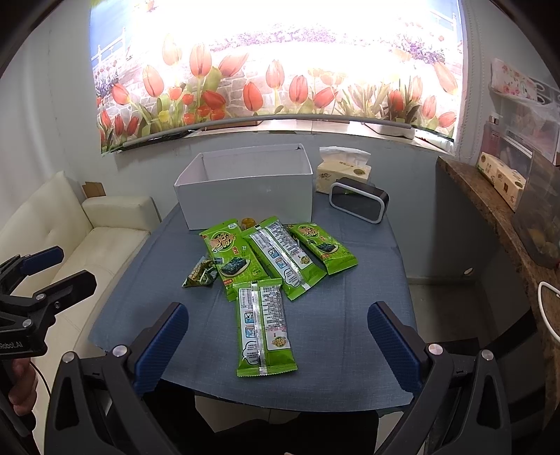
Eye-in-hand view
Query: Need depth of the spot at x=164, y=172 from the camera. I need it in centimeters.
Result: approximately 81.6 cm
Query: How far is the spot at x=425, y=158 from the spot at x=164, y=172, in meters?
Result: approximately 1.039 m
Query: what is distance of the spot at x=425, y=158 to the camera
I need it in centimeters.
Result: approximately 58.0 cm
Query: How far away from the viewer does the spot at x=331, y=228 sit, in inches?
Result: approximately 18.1 in
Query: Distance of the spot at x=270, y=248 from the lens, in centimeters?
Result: approximately 36.9 cm
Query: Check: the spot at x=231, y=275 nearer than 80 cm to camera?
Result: yes
